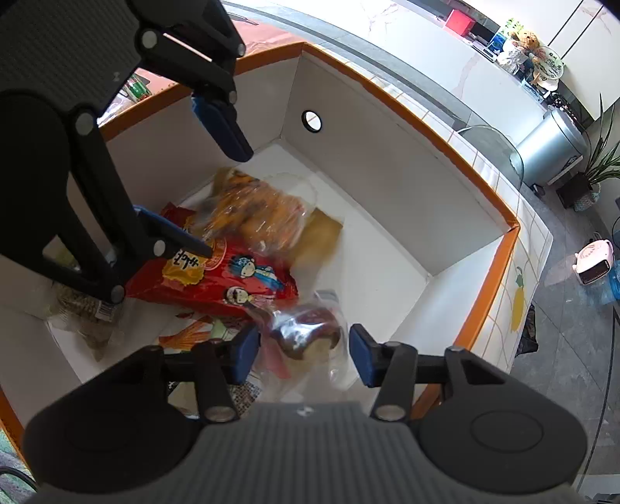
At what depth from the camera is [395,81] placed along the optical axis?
113.6cm

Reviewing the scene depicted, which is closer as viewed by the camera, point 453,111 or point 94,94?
point 94,94

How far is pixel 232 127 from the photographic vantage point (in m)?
0.145

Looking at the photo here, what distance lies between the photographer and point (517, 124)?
110.8cm

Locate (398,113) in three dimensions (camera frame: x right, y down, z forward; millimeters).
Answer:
(65, -104, 179)

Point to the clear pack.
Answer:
(306, 330)

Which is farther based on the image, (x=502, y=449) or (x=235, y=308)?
(x=235, y=308)

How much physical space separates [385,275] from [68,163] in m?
0.244

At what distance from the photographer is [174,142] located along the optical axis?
0.572 feet

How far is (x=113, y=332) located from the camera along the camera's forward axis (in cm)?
17.9

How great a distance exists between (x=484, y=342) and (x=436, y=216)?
0.148 meters

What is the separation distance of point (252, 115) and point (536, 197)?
4.989ft

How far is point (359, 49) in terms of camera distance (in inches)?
47.01

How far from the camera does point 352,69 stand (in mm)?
178

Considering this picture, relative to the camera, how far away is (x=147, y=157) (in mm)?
164

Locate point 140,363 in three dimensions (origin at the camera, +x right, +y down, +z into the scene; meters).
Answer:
(-0.049, 0.030, 0.072)

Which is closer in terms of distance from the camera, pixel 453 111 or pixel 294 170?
pixel 294 170

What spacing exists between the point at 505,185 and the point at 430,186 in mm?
277
